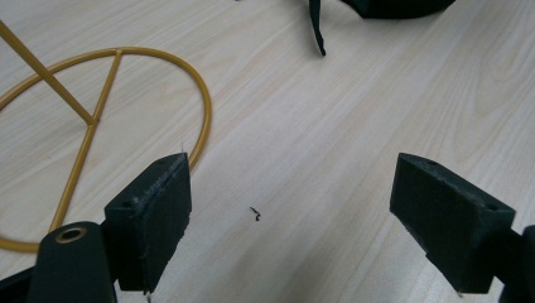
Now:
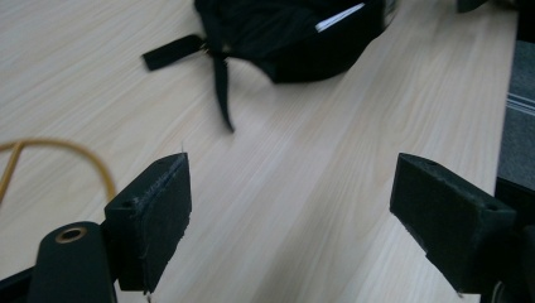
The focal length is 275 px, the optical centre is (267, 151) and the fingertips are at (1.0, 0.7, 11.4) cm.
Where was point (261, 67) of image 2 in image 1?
[349, 3]
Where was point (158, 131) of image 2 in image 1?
[247, 51]
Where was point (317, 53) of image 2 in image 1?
out of view
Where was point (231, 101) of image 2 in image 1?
[321, 29]
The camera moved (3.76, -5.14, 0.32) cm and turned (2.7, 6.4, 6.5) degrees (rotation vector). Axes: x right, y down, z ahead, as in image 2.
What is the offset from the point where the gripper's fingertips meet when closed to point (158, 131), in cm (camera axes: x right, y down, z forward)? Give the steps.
Same point in image 1: (247, 51)
Lens distortion: small
Without the rotation = (247, 51) rotated by (-2.7, -6.4, -6.5) degrees = (206, 69)
Disparity in y = 69 - 131 = -62 px
Pixels from centre = 69 - 151 = -82 px
Depth = (focal length * move down - pixels from centre * move ahead) / disparity = (275 * (-5.14) - (-82) * 0.32) / (-62) = (-1413.5 - (-26.24)) / (-62) = -1387.26 / (-62) = 22.4 cm
Right of the camera = (x - centre x) * depth / focal length = (158 - 267) * 22.4 / 275 = -8.9 cm
Down from the camera = (y - centre y) * depth / focal length = (131 - 151) * 22.4 / 275 = -1.6 cm
From the fingertips = (right, down, depth) - fingertips = (-8.9, -1.6, 22.4) - (1.0, 0.7, 11.4) = (-9.9, -2.3, 11.0) cm
Would the fingertips close on that exact spot? no
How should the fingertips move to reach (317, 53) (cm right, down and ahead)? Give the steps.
Same point in image 1: out of view, so can't triangulate
Depth by eye ≈ 20.5 cm
Right of the camera = (x - centre x) * depth / focal length = (317 - 267) * 20.5 / 275 = 3.7 cm
Down from the camera = (y - centre y) * depth / focal length = (53 - 151) * 20.5 / 275 = -7.3 cm
From the fingertips = (right, down, depth) - fingertips = (3.7, -7.3, 20.5) - (1.0, 0.7, 11.4) = (2.7, -8.0, 9.1) cm
Would the fingertips close on that exact spot? no
